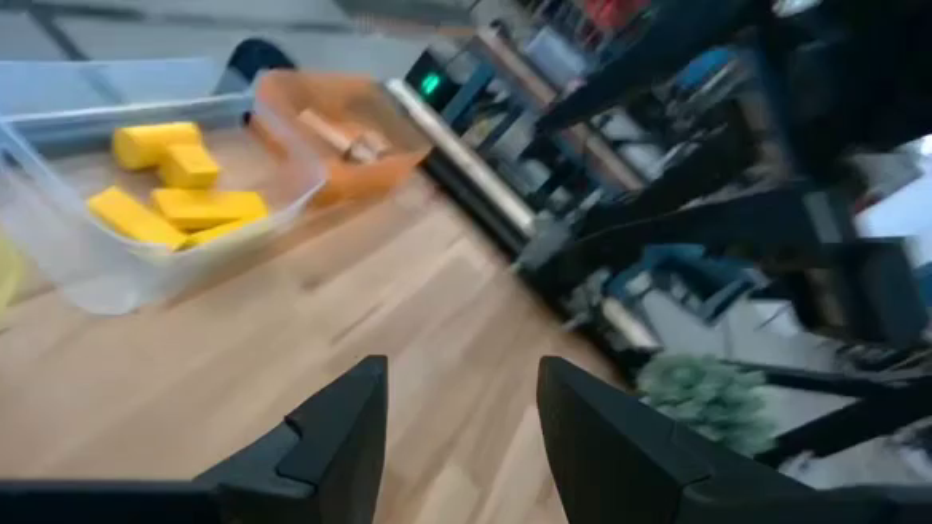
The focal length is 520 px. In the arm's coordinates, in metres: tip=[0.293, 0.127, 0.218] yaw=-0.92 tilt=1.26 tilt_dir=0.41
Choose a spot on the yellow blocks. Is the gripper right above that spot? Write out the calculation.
Yellow blocks: at (173, 182)
Where the gripper would land: below the image
Error right in the image ≈ -0.098 m
Error up in the image ≈ 0.282 m
Image right, in the arm's axes = (cos(yaw), sin(yaw)) = (cos(-0.92), sin(-0.92)) = (0.606, -0.796)
Image up, in the arm's axes = (-sin(yaw), cos(yaw)) = (0.796, 0.606)
Move = error right * image right + error up * image up = -0.098 * (0.606, -0.796) + 0.282 * (0.796, 0.606) = (0.165, 0.249) m
Target = tip + move = (0.293, 0.127) + (0.165, 0.249) = (0.458, 0.376) m
Distance to move = sqrt(0.165^2 + 0.249^2) = 0.299 m
Lined up (within 0.02 m)? 0.299 >= 0.02, so no
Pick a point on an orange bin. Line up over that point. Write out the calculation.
Orange bin: at (374, 173)
Where the gripper would land: below the image
Error right in the image ≈ 0.053 m
Error up in the image ≈ 0.407 m
Image right, in the arm's axes = (cos(yaw), sin(yaw)) = (cos(-0.92), sin(-0.92)) = (0.606, -0.796)
Image up, in the arm's axes = (-sin(yaw), cos(yaw)) = (0.796, 0.606)
Move = error right * image right + error up * image up = 0.053 * (0.606, -0.796) + 0.407 * (0.796, 0.606) = (0.356, 0.204) m
Target = tip + move = (0.293, 0.127) + (0.356, 0.204) = (0.649, 0.331) m
Distance to move = sqrt(0.356^2 + 0.204^2) = 0.410 m
Lined up before moving (within 0.02 m)? 0.410 >= 0.02, so no
